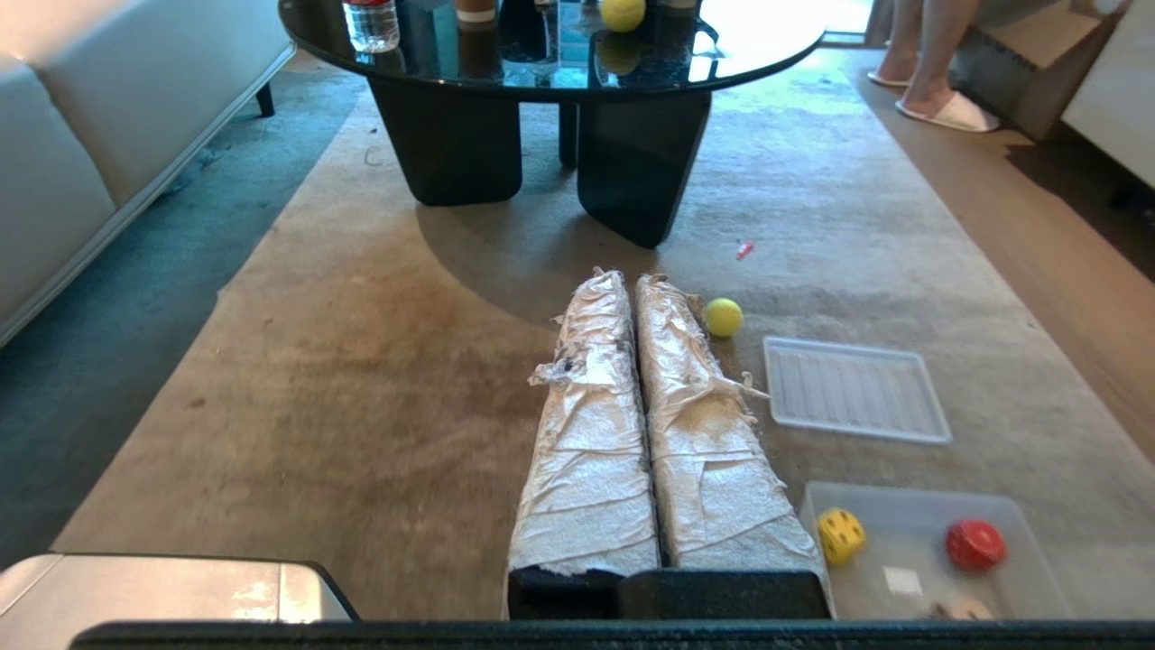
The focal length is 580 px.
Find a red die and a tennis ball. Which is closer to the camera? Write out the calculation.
Red die: at (975, 545), depth ~ 74.3 cm
Tennis ball: at (723, 318), depth ~ 101.5 cm
Comparison: 74.3 < 101.5
Closer: red die
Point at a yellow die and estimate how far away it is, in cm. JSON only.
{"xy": [841, 534], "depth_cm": 72.9}
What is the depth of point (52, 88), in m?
0.850
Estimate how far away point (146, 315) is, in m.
1.054
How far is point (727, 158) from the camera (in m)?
1.510
